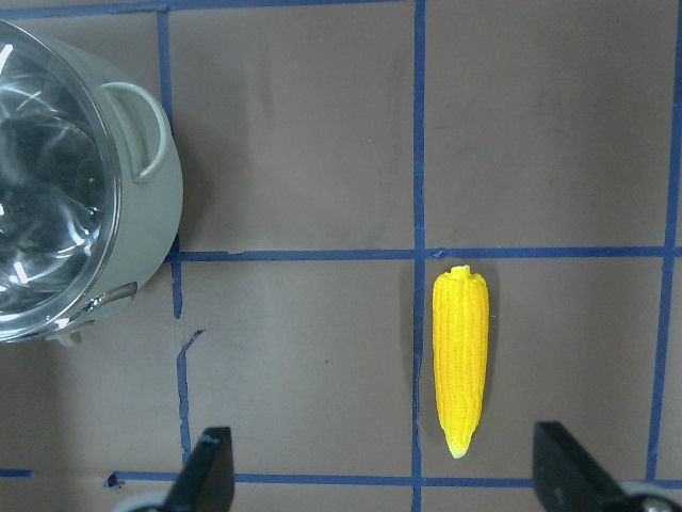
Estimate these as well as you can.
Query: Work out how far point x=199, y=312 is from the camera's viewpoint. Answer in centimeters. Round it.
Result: 51cm
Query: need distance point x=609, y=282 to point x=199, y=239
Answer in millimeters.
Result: 404mm
